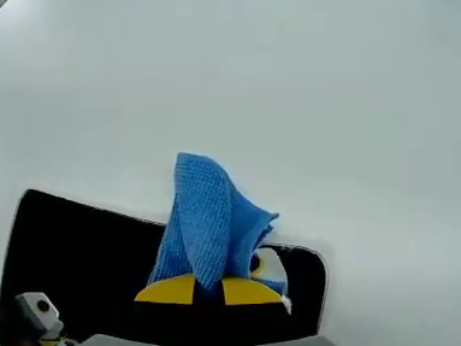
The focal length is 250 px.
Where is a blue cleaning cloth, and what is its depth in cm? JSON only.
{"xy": [217, 230], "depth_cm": 10.9}
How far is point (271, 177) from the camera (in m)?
0.149
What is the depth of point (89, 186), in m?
0.172
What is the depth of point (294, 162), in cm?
15.0
